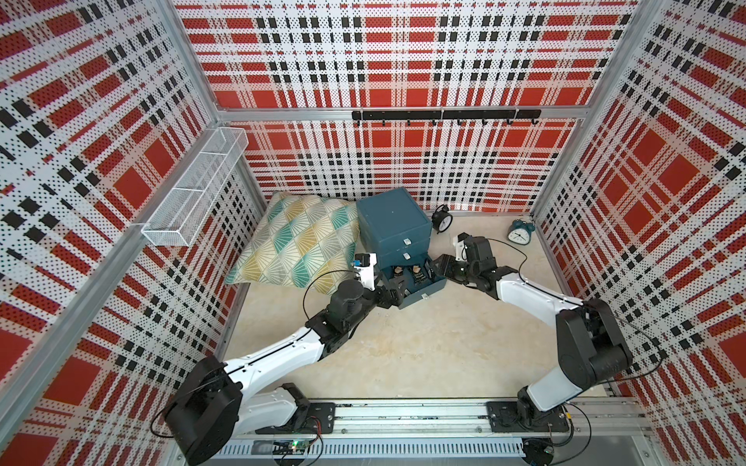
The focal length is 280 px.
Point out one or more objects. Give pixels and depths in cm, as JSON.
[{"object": "teal alarm clock", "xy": [520, 232], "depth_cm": 109.2}, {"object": "black alarm clock", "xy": [441, 219], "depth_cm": 112.3}, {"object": "aluminium base rail", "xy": [591, 428], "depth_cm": 67.9}]
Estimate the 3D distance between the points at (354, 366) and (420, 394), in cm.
20.5
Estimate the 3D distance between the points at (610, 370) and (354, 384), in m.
0.614
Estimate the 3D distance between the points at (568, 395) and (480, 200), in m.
0.863
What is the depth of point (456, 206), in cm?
128.2
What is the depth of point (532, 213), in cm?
126.7
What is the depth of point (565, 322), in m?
0.461
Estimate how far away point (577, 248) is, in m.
1.014
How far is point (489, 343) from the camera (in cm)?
89.4
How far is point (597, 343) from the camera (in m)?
0.480
